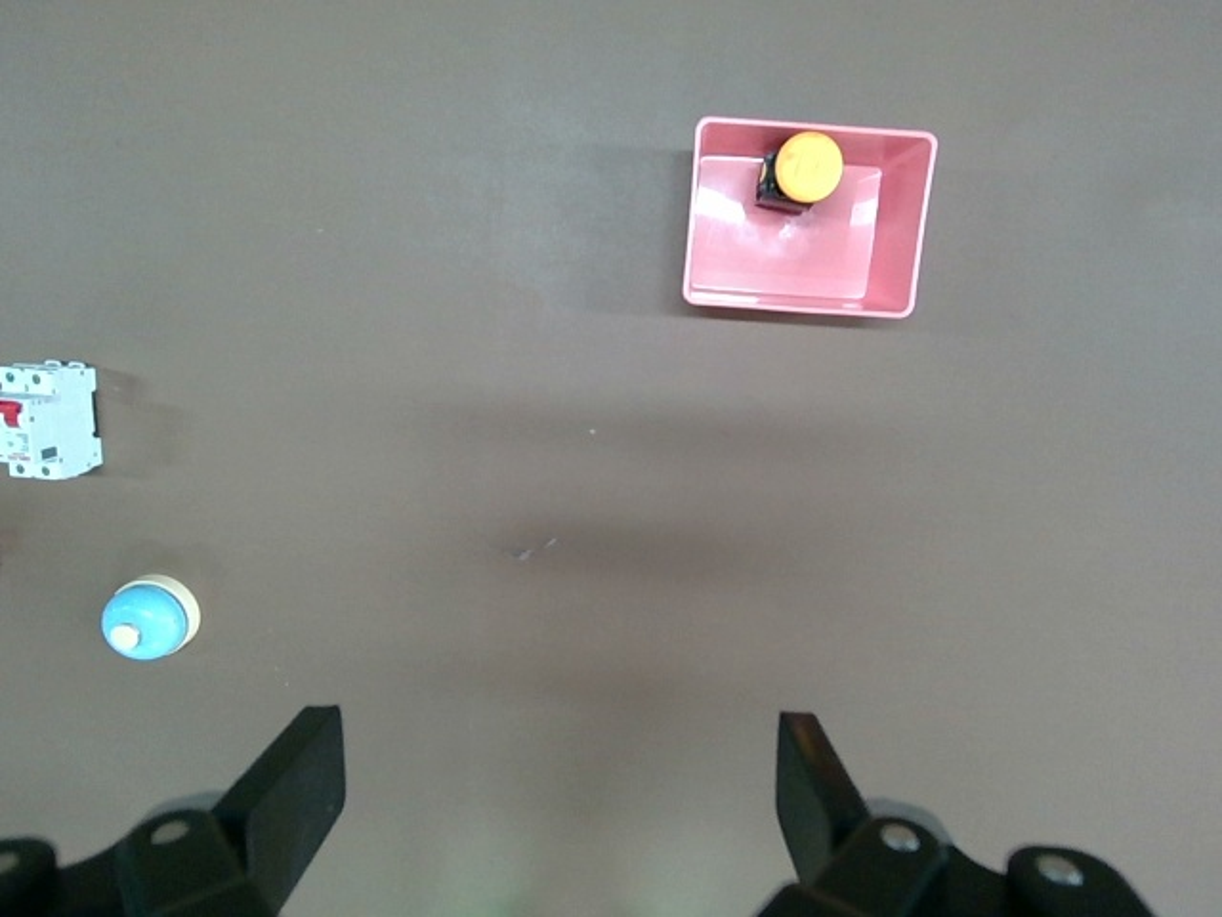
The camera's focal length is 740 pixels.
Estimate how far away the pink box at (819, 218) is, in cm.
48.1
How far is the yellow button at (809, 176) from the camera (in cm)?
41.7
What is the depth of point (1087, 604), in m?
0.582
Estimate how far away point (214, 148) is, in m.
0.507
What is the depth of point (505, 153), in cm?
50.7
